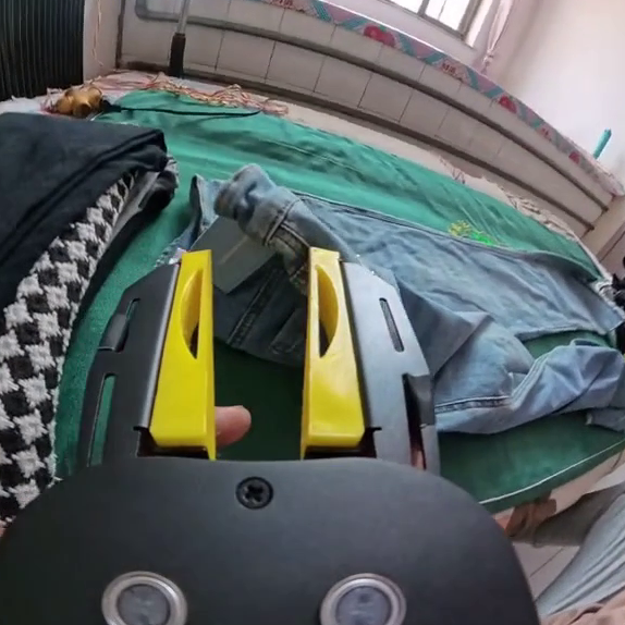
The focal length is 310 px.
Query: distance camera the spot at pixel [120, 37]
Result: 83.3 centimeters
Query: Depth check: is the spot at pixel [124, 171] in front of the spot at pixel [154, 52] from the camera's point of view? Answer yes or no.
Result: yes
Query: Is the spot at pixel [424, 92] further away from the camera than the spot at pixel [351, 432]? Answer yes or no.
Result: yes
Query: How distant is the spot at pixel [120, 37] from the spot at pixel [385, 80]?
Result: 130.4 centimeters
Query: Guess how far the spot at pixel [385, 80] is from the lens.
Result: 116.9 centimeters
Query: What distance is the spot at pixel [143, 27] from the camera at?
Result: 83.0 centimeters
